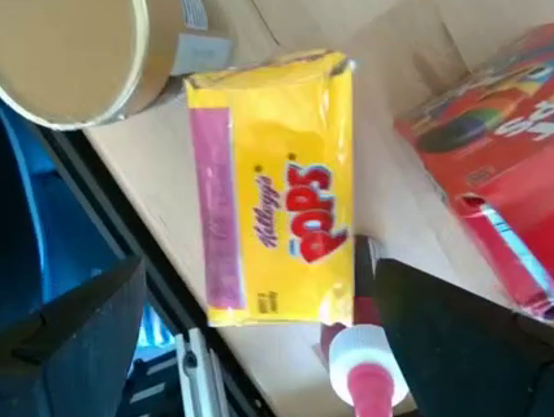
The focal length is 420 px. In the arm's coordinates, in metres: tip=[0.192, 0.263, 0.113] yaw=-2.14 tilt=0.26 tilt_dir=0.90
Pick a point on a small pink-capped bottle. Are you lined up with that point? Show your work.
Small pink-capped bottle: at (363, 372)
Where the gripper would land: (305, 166)
Error right in the picture ≈ 0.030 m
Error up in the picture ≈ -0.044 m
Picture right, in the arm's axes = (cos(yaw), sin(yaw)) = (cos(-2.14), sin(-2.14)) = (-0.539, -0.842)
Picture up, in the arm's axes = (-sin(yaw), cos(yaw)) = (0.842, -0.539)
Move = error right × picture right + error up × picture up = 0.030 × (-0.539, -0.842) + (-0.044) × (0.842, -0.539) = (-0.053, -0.002) m
New position = tip + move = (0.192, 0.263) + (-0.053, -0.002) = (0.139, 0.261) m
Distance to move = √((-0.053)² + (-0.002)²) = 0.053 m
Lined up (within 0.02 m)? 0.053 ≥ 0.02, so no
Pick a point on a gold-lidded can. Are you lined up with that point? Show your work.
Gold-lidded can: at (64, 38)
Where the gripper would land: (305, 166)
Error right in the picture ≈ -0.062 m
Error up in the picture ≈ 0.059 m
Picture right, in the arm's axes = (cos(yaw), sin(yaw)) = (cos(-2.14), sin(-2.14)) = (-0.539, -0.842)
Picture up, in the arm's axes = (-sin(yaw), cos(yaw)) = (0.842, -0.539)
Move = error right × picture right + error up × picture up = -0.062 × (-0.539, -0.842) + 0.059 × (0.842, -0.539) = (0.083, 0.020) m
New position = tip + move = (0.192, 0.263) + (0.083, 0.020) = (0.275, 0.283) m
Distance to move = √(0.083² + 0.020²) = 0.085 m
Lined up (within 0.02 m)? 0.085 ≥ 0.02, so no
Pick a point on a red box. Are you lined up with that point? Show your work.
Red box: at (539, 168)
Where the gripper would land: (305, 166)
Error right in the picture ≈ 0.059 m
Error up in the picture ≈ 0.031 m
Picture right, in the arm's axes = (cos(yaw), sin(yaw)) = (cos(-2.14), sin(-2.14)) = (-0.539, -0.842)
Picture up, in the arm's axes = (-sin(yaw), cos(yaw)) = (0.842, -0.539)
Move = error right × picture right + error up × picture up = 0.059 × (-0.539, -0.842) + 0.031 × (0.842, -0.539) = (-0.006, -0.066) m
New position = tip + move = (0.192, 0.263) + (-0.006, -0.066) = (0.186, 0.197) m
Distance to move = √((-0.006)² + (-0.066)²) = 0.066 m
Lined up (within 0.02 m)? 0.066 ≥ 0.02, so no
